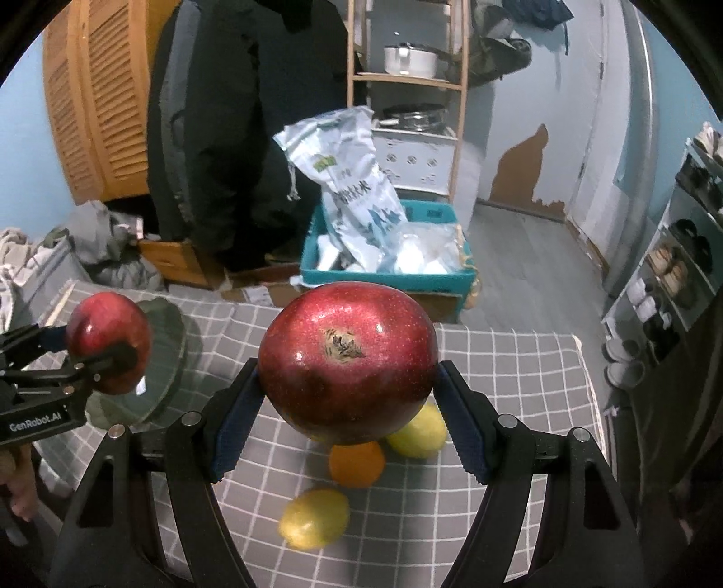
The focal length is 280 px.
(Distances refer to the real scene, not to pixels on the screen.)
Input: Now find how far point (513, 466) is from point (468, 215). Round it.
Output: Approximately 47 in.
Input: I need to know: is point (375, 347) nearer the camera than point (349, 209) is?
Output: Yes.
Input: Could you figure out which of point (438, 312) and point (468, 215) is farther away?
Output: Point (468, 215).
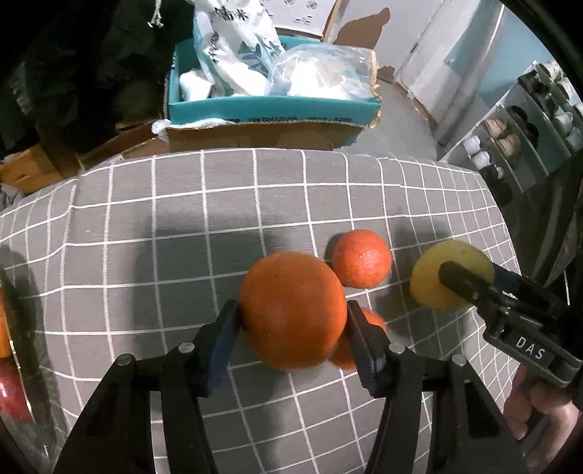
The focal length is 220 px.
Input: Now find how far point (213, 377) is from point (189, 300). Round it.
Output: Approximately 3 in.
Input: I need to know: is point (213, 377) nearer the camera than point (255, 416) is?
Output: Yes.
Input: Could you figure out which of point (371, 208) and point (314, 436) is farther away?
Output: Point (371, 208).
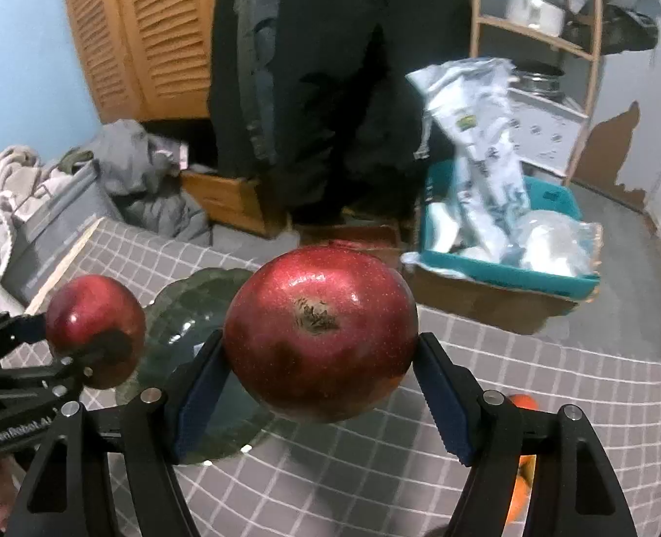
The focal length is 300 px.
Input: Now find how far point (362, 17) is from point (225, 32). Round it.
Output: Approximately 11 in.
Input: I need to know: is point (405, 481) nearer the camera than point (225, 32) is?
Output: Yes.
Input: Could you figure out which of point (362, 17) and point (491, 246) is farther away?
Output: Point (491, 246).
